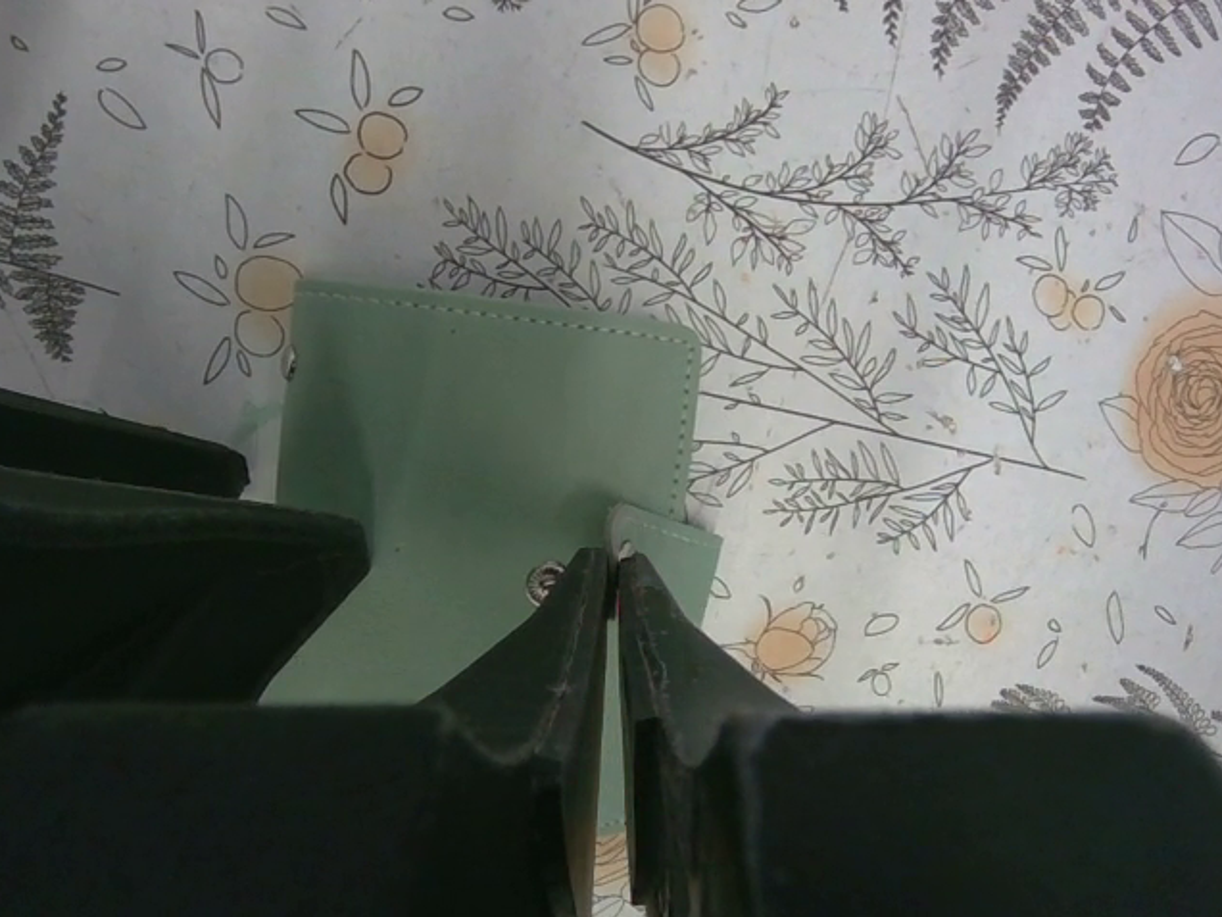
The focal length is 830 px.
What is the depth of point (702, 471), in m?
0.180
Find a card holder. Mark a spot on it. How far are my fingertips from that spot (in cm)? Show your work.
Where the fingertips would meet: at (612, 573), depth ≈ 14.9 cm
Card holder: at (467, 445), depth ≈ 15.9 cm
Ahead = object depth − fingertip depth = 15.9 − 14.9 = 1.0 cm
Right of the fingertips ≈ -2.8 cm
Down from the fingertips ≈ -2.3 cm
Straight-line distance = √(ahead² + right² + down²) = √(1.0² + (-2.8)² + (-2.3)²) = 3.8 cm
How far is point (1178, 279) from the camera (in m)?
0.194
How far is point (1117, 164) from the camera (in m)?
0.189
